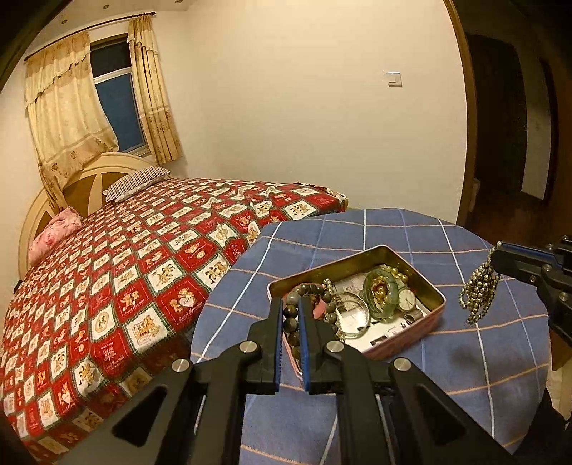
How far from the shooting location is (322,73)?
1149 mm

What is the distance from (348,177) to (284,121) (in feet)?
2.27

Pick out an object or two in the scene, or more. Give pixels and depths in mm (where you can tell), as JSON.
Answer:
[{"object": "red patterned quilt", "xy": [125, 286], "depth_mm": 405}, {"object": "table", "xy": [464, 368]}, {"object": "open pink tin", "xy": [403, 340], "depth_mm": 210}, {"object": "gold bead chain", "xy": [478, 292]}, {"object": "green bangle", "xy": [389, 292]}, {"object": "dark bead bracelet", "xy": [290, 324]}]

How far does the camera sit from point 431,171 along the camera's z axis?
3.594 feet

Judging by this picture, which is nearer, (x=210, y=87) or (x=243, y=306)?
(x=243, y=306)

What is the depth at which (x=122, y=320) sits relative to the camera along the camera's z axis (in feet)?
1.07

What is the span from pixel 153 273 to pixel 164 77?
2404 mm

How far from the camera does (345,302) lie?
31.0 cm

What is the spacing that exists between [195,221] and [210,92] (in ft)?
6.75

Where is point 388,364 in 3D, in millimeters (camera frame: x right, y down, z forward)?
(39, 46, 70)

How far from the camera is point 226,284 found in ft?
1.24

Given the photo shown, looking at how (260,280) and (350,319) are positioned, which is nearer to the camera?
(350,319)

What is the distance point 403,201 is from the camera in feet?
4.41

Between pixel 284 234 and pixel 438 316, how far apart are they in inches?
12.93

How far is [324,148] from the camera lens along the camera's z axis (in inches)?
59.08

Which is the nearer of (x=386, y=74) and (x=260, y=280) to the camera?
(x=260, y=280)

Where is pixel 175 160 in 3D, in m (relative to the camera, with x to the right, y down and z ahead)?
(-1.216, -0.932, 2.024)

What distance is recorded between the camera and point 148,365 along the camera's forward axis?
30.2cm
